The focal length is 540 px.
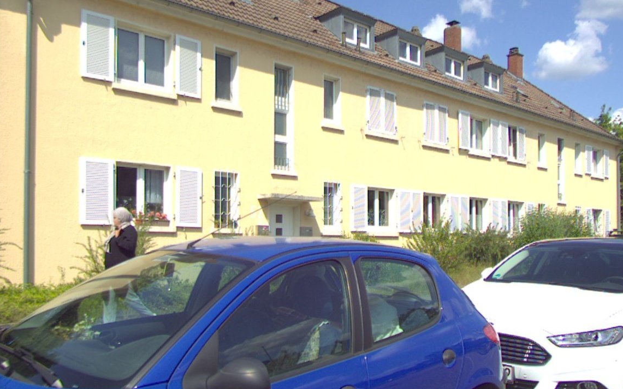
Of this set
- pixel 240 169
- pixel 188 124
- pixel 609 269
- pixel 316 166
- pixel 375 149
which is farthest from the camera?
pixel 375 149

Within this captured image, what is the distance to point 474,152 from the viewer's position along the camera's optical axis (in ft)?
66.2

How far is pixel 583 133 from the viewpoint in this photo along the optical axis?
2636cm

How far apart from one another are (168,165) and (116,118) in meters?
1.48

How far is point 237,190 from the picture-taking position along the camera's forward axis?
43.5 ft

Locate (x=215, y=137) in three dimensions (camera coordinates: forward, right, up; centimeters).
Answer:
(1293, -230, 131)

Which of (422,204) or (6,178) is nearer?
(6,178)

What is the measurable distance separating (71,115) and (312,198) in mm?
6071

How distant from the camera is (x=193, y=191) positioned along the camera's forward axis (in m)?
12.4

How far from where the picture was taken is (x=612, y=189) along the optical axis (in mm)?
28429

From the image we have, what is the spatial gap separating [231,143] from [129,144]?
2611 millimetres

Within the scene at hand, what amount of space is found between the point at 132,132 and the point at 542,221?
44.5 feet

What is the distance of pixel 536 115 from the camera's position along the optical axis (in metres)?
23.1

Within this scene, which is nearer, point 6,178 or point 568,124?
point 6,178

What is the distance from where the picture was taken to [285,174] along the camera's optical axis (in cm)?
1424

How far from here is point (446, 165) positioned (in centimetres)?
1906

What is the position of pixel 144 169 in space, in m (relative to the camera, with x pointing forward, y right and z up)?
(11.88, -3.71, 0.54)

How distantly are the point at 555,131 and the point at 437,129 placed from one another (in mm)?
8593

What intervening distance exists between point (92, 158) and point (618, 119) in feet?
114

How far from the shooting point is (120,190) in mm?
13603

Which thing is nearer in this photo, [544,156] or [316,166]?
[316,166]

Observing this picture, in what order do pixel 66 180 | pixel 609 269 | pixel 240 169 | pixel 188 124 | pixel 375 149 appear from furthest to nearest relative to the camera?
pixel 375 149, pixel 240 169, pixel 188 124, pixel 66 180, pixel 609 269

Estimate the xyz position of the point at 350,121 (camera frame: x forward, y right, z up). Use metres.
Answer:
(16.06, 1.10, 2.02)
